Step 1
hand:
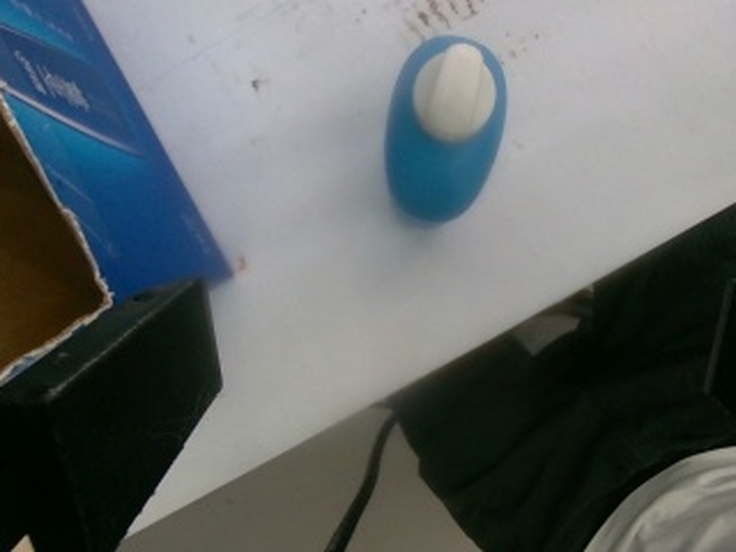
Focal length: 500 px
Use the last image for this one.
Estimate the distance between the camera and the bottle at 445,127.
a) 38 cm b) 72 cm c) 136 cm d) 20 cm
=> d
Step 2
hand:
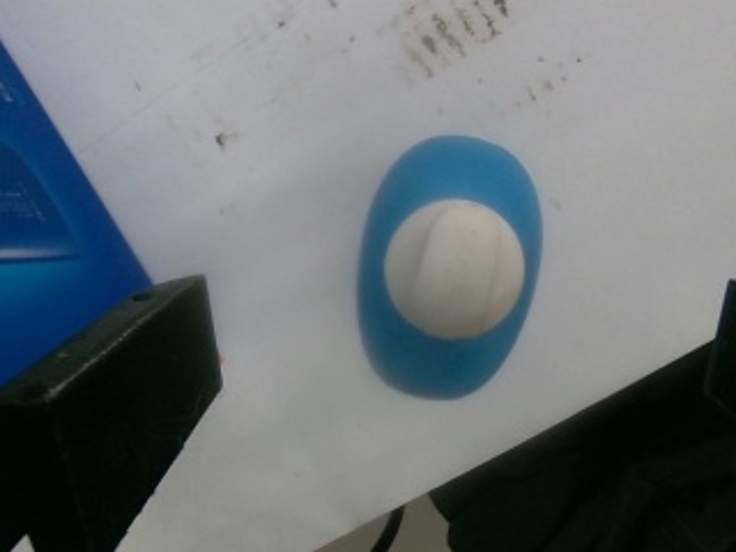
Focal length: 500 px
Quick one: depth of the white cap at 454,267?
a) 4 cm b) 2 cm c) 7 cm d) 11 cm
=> d
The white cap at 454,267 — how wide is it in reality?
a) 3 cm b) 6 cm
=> a
